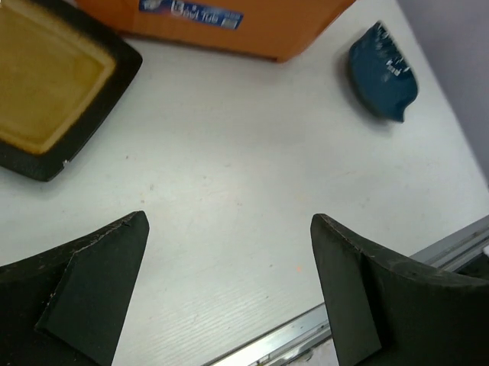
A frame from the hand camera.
which way to nudge the arm for the black-rimmed amber plate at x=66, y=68, left or right
Answer:
Left
Please estimate how far the black-rimmed amber plate lies ahead of the gripper tips along its pointing axis. Report lengths in centimeters. Round it. Spell it out.
Answer:
Twenty-four centimetres
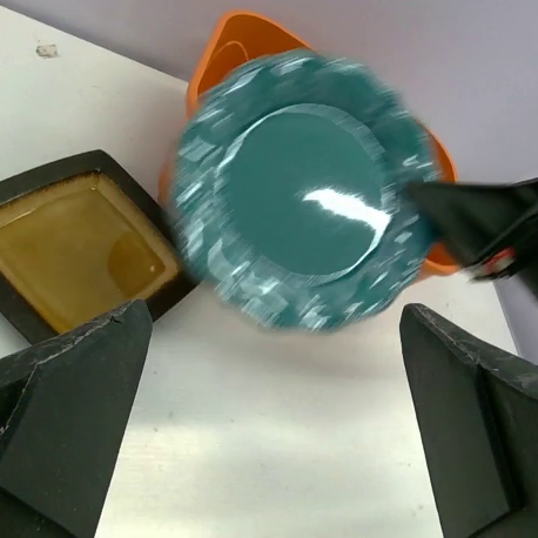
which way to nudge the arm for the teal scalloped plate at x=300, y=153, left or right
Answer:
Right
Please estimate how far the teal scalloped plate at x=300, y=153 lies ahead of the gripper tips along its pointing axis. Report lengths in centimeters. Round it. Spell it out.
Answer:
Twenty centimetres
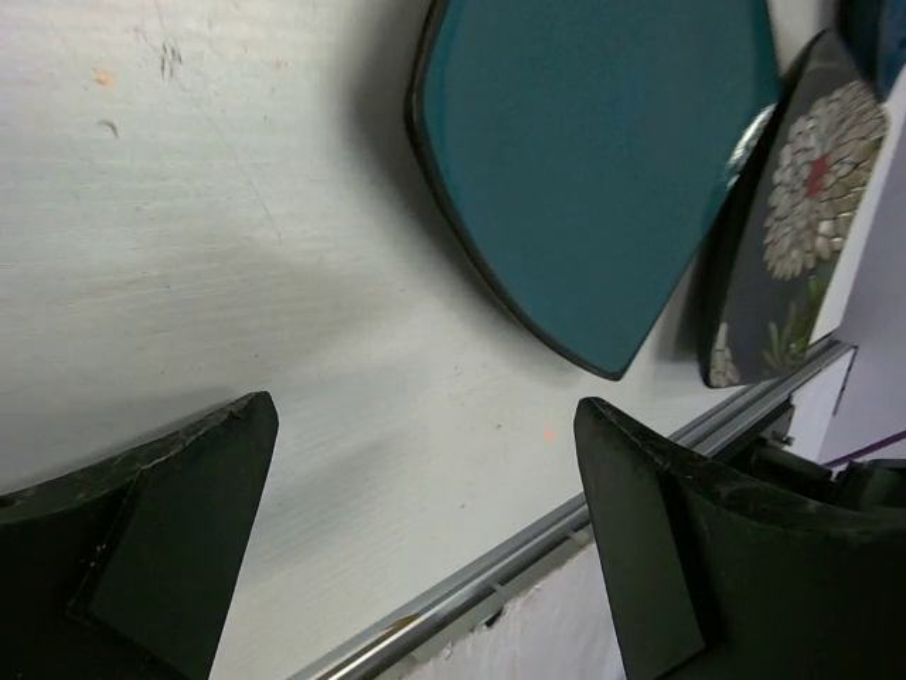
which way to nudge the arm for the black floral plate at x=794, y=201, left or right
Answer:
Right
Please estimate how far the black floral plate at x=794, y=201 lies ahead of the gripper tips along its pointing axis. Report lengths in centimeters. Round it. Spell it out.
Answer:
Twenty-two centimetres
